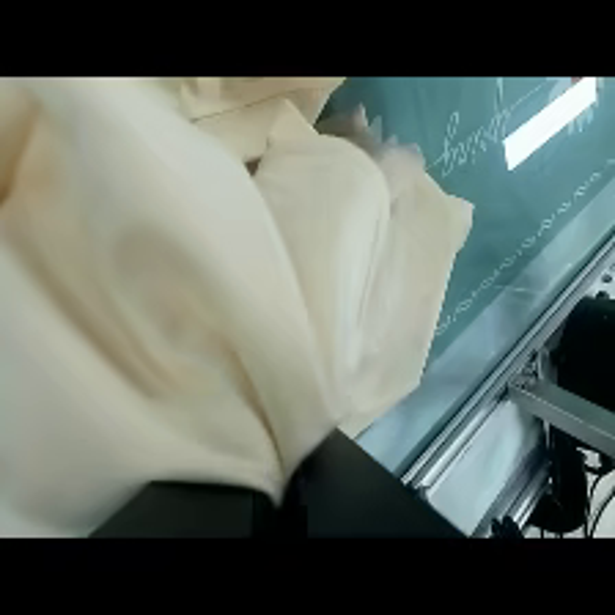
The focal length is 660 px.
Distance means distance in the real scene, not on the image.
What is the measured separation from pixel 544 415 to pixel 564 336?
93mm

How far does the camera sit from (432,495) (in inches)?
19.06

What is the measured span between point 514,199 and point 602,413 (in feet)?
0.601

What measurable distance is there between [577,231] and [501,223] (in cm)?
14.6

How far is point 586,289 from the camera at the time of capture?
0.615 m

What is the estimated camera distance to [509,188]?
20.62 inches

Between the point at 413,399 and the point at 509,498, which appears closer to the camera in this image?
the point at 413,399

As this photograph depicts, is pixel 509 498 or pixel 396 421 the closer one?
pixel 396 421

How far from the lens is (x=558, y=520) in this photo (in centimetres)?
60.6

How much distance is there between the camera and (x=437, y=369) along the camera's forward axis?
1.586 ft

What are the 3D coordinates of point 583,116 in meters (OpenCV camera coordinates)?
(0.270, -0.183, 0.599)

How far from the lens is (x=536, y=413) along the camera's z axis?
537 millimetres

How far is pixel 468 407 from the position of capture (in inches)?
20.05

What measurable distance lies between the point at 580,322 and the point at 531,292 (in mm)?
55

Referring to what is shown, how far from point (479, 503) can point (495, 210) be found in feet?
0.776

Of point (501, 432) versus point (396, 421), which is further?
point (501, 432)

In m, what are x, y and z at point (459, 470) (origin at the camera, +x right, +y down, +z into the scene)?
(0.133, 0.118, 0.508)

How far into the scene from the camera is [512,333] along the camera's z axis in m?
0.556

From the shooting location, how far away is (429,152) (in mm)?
443

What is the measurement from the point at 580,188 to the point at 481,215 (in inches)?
6.88

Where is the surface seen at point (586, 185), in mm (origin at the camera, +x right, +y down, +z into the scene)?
(283, -126, 622)
